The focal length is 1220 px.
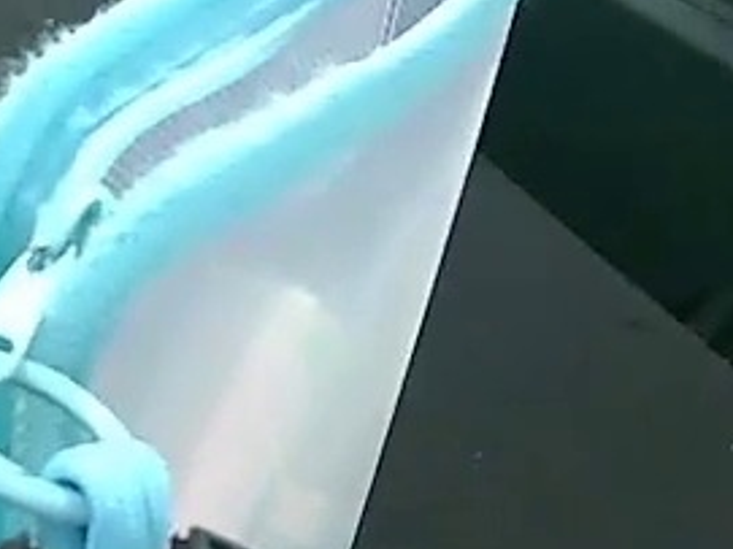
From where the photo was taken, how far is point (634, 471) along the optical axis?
0.431 meters

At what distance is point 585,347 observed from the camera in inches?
18.26

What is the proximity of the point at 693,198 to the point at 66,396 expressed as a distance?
50.9cm

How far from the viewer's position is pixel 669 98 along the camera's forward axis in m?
0.566

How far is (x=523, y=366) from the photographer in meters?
0.443

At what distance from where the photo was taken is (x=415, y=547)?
0.371m

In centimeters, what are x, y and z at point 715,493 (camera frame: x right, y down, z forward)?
(11.9, 7.6, 44.0)

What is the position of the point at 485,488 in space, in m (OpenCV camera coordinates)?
(0.038, 0.069, 0.398)

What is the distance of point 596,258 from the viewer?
50.3cm

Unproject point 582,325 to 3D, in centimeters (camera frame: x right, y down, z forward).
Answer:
(7.9, 2.0, 47.1)

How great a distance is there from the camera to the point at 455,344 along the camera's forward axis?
0.437 metres

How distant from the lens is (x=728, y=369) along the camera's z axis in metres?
0.489

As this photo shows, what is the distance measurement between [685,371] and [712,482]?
0.050m

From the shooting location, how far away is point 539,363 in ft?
1.469
